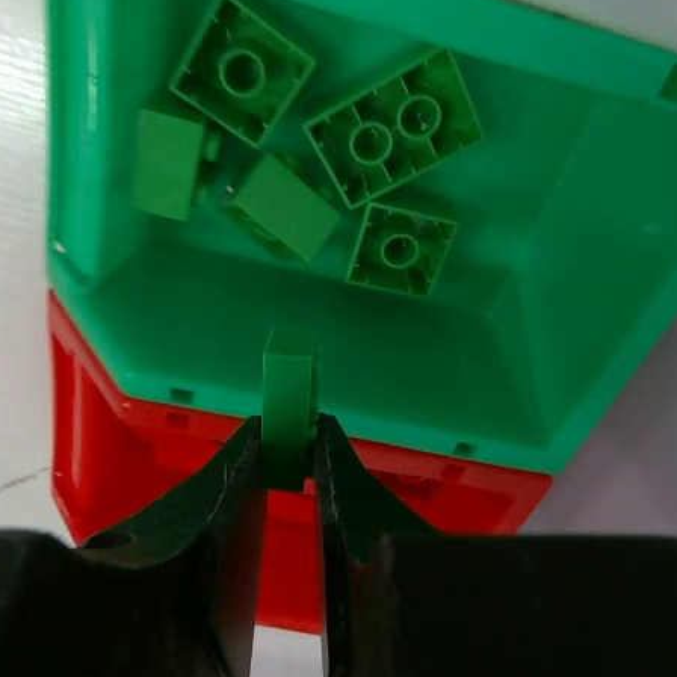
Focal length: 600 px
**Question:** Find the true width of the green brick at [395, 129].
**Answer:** 30 millimetres

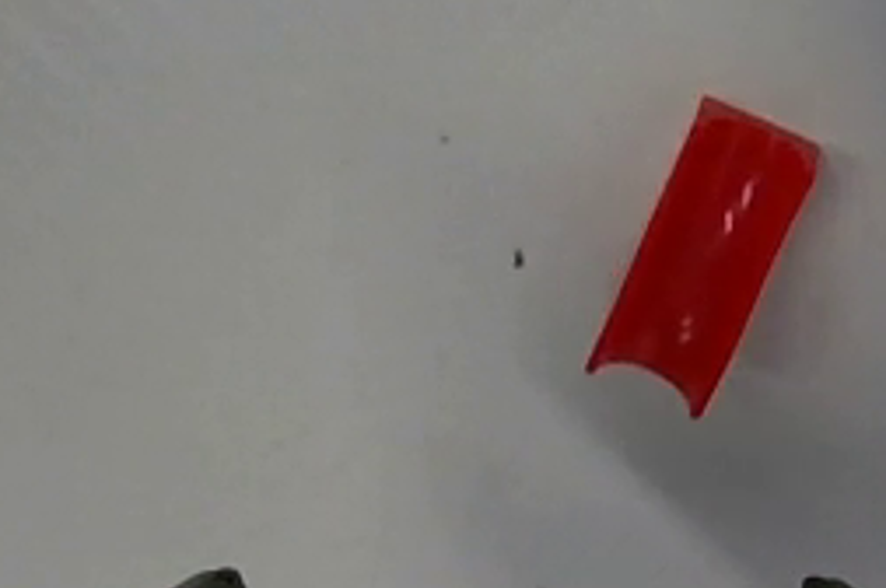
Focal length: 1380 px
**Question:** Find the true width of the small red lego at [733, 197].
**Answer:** 15 millimetres

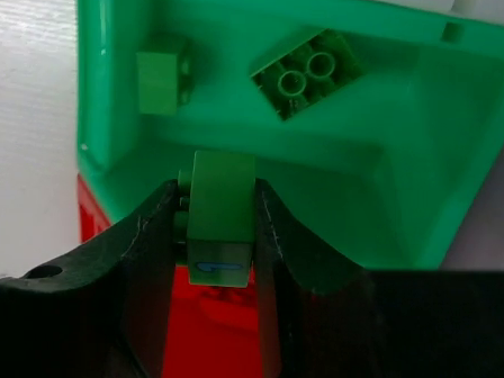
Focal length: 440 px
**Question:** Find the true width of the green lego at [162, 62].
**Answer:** 25 millimetres

